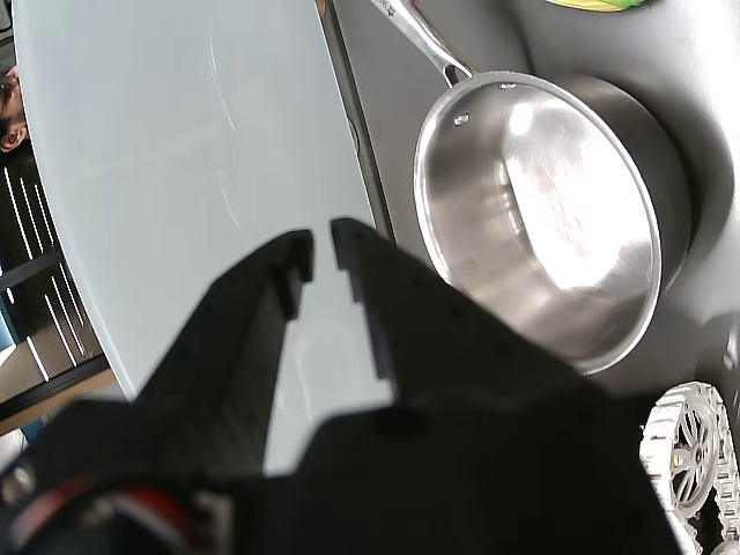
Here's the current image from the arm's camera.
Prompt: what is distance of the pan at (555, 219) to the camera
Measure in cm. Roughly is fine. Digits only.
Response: 40

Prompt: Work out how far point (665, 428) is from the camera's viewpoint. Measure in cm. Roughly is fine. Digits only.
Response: 28

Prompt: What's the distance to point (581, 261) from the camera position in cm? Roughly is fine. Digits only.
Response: 39

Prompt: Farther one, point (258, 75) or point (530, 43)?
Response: point (258, 75)

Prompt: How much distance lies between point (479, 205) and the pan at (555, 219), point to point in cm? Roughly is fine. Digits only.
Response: 7

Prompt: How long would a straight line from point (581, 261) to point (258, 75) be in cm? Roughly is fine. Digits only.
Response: 39

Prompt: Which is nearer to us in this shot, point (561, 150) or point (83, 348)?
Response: point (561, 150)

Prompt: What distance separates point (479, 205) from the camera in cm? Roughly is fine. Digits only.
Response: 42

